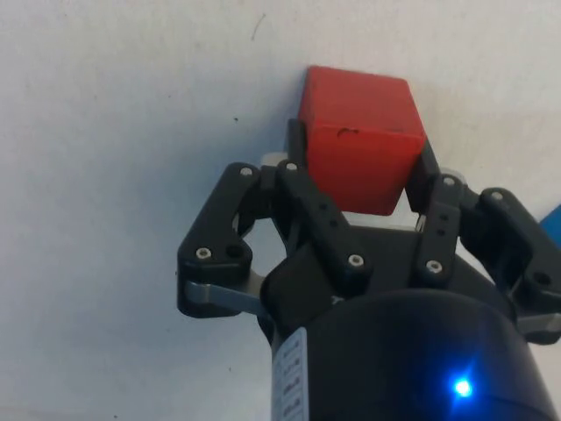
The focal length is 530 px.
Tell me the distance between the camera and the red block at [359, 149]. [millimetres] Answer: 225 mm
Tell me the distance between the camera and the spot at [161, 28]. [millimetres] Answer: 246 mm
Tell me the distance between the camera and the spot at [97, 228]. [millimetres] Answer: 332 mm
Tell me the distance between the camera and the spot at [18, 355]. [millimetres] Answer: 423 mm
Tell me the distance between the camera and the spot at [184, 193]. [millimetres] Answer: 314 mm
